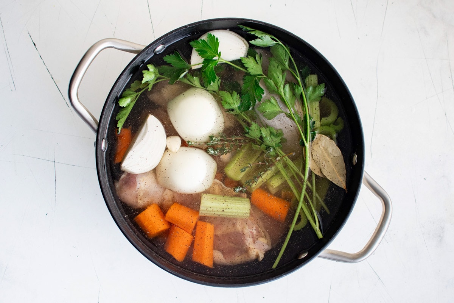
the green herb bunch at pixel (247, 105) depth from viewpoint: 19 in
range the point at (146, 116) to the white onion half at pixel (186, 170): 3 in
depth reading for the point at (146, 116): 19 in
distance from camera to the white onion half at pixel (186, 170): 19 in
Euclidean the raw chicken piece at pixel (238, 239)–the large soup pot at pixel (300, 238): 3 in
